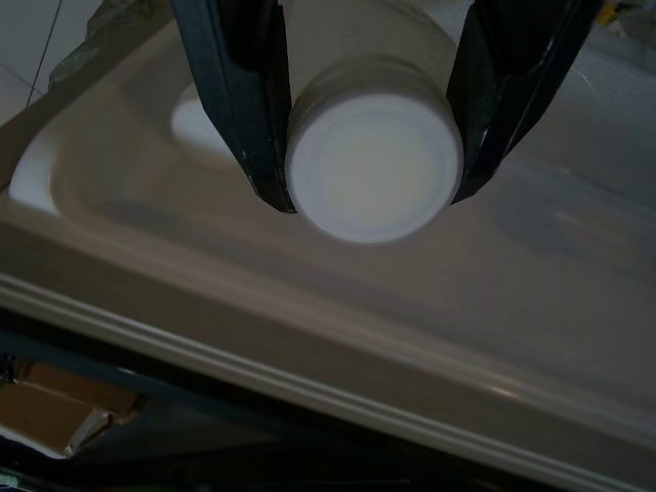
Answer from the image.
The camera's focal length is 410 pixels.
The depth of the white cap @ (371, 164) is 8cm.
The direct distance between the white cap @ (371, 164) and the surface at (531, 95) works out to 3cm.
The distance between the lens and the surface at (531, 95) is 7cm.
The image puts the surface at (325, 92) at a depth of 8cm.
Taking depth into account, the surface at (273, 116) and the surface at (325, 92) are 1cm apart.
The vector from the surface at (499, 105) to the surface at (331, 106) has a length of 3cm.
